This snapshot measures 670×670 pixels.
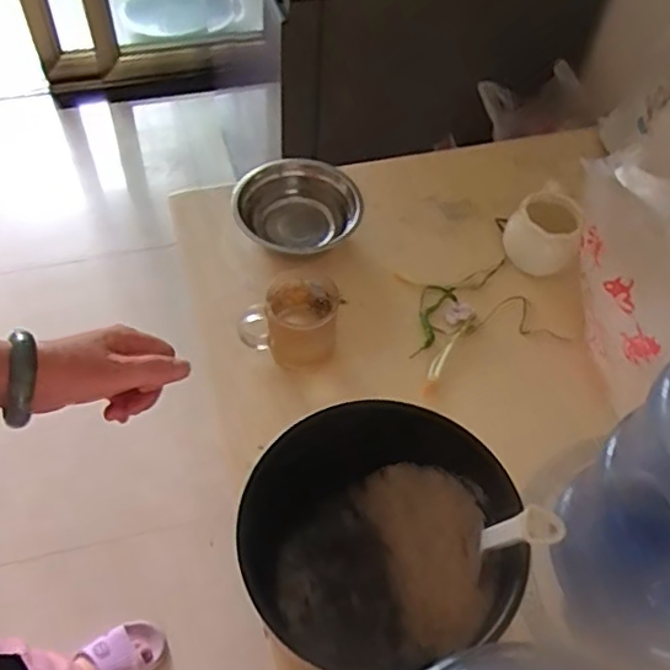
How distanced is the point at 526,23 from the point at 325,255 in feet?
3.37

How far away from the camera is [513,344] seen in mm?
845

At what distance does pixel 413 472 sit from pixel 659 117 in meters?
0.62

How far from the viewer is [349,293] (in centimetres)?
88.5

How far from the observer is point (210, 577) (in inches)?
56.47

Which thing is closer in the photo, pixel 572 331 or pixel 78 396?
pixel 78 396

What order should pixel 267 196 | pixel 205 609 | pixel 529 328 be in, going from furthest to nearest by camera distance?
1. pixel 205 609
2. pixel 267 196
3. pixel 529 328

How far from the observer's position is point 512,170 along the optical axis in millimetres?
1021

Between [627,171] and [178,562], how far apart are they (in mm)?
1236

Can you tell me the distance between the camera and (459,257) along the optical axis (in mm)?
927

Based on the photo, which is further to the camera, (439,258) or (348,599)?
(439,258)

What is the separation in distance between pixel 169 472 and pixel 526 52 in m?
1.27

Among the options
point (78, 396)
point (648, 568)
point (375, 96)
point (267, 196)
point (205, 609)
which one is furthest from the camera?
point (375, 96)

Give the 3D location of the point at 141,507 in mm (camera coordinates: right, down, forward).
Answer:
(-418, 373, 1486)

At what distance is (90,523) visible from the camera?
4.798ft

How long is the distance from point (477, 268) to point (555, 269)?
0.10 metres

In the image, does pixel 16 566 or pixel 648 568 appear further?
pixel 16 566

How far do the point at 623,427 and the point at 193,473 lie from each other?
108.3 cm

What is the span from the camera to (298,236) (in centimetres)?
97.4

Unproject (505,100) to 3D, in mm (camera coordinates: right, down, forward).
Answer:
(349, -480, 1415)

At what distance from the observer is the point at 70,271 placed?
217.0 cm

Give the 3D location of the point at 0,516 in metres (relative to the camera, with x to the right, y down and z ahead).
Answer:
(-0.684, 0.372, 1.405)

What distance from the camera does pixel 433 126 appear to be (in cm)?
174.3
